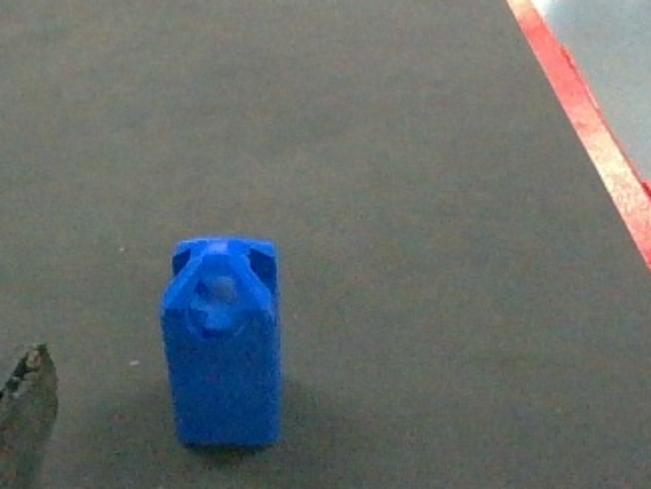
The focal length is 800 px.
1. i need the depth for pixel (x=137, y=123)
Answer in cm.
approx. 63.4 centimetres
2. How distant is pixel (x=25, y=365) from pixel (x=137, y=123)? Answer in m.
approx. 0.566 metres
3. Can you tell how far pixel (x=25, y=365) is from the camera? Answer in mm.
approx. 90 millimetres
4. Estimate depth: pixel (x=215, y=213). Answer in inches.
approx. 20.6 inches
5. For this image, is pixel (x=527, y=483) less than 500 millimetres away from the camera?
yes
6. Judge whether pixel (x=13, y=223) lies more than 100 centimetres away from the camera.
no
